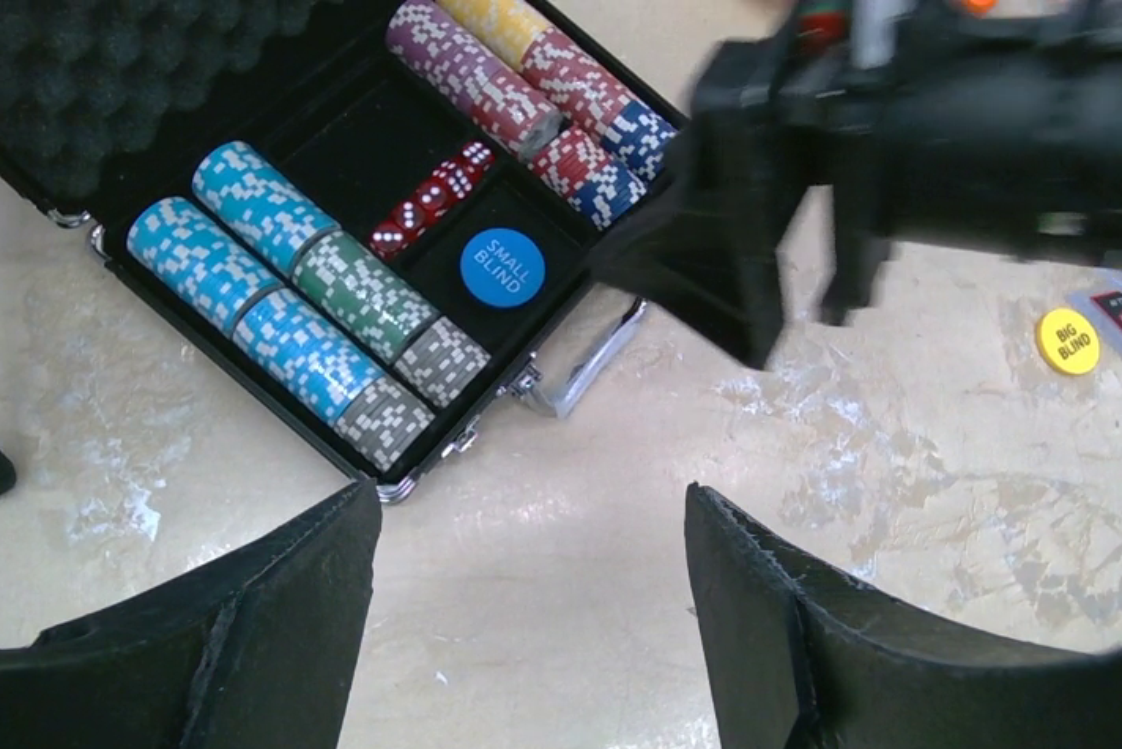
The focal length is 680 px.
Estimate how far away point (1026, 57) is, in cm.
15.1
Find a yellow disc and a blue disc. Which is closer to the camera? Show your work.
Yellow disc: at (1066, 331), depth ≈ 49.1 cm
Blue disc: at (500, 259), depth ≈ 40.1 cm
Depths: 40.1 < 49.1
Closer to the camera: blue disc
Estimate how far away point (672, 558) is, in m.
0.393
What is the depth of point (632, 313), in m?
0.418
